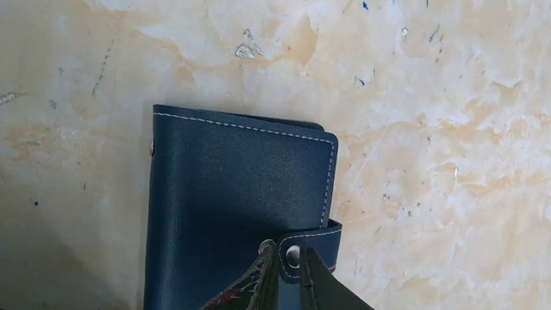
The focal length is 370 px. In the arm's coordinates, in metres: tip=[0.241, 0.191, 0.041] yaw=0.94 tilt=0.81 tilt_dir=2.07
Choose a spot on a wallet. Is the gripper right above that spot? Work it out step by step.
Wallet: pixel (242, 168)
Where the gripper would land: (266, 236)
Offset right in the picture: about -0.016 m
Offset up in the picture: about 0.033 m
Picture right, in the arm's axes = (cos(yaw), sin(yaw)) = (cos(0.94), sin(0.94)) = (0.590, 0.808)
Picture up, in the arm's axes = (-sin(yaw), cos(yaw)) = (-0.808, 0.590)
Move = offset right * picture right + offset up * picture up = -0.016 * (0.590, 0.808) + 0.033 * (-0.808, 0.590) = (-0.036, 0.007) m
Target = tip + move = (0.241, 0.191) + (-0.036, 0.007) = (0.205, 0.198) m
Distance to move = sqrt((-0.036)^2 + 0.007^2) = 0.037 m
Lined up (within 0.02 m)? 0.037 >= 0.02, so no
